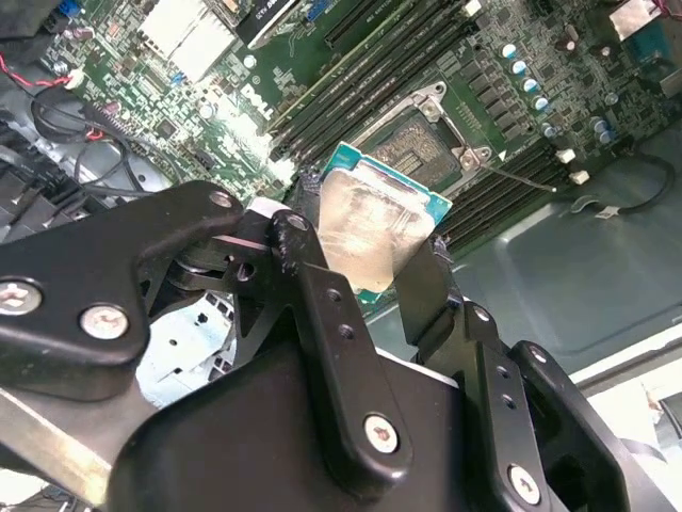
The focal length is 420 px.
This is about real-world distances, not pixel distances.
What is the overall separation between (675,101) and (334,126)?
221 mm

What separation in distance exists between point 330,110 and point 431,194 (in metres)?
0.163

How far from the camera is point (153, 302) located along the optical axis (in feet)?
0.310

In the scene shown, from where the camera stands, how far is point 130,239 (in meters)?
0.076

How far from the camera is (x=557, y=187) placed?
0.302 meters

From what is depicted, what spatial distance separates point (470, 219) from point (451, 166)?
4.5cm

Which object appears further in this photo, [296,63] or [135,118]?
[135,118]

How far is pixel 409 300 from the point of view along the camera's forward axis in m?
0.143

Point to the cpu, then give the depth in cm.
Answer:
[374, 230], 14.7 cm

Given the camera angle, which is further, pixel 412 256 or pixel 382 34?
pixel 382 34

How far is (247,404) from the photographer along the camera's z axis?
63 millimetres

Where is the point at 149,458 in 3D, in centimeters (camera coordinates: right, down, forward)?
(-2.3, 2.5, 5.1)

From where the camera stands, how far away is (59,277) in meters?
0.062

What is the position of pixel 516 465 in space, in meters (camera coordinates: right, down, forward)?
(0.030, 0.035, 0.070)

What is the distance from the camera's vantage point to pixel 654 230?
0.775 feet

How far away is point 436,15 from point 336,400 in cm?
25.6

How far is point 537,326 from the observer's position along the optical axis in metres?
0.245

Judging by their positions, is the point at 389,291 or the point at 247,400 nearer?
the point at 247,400
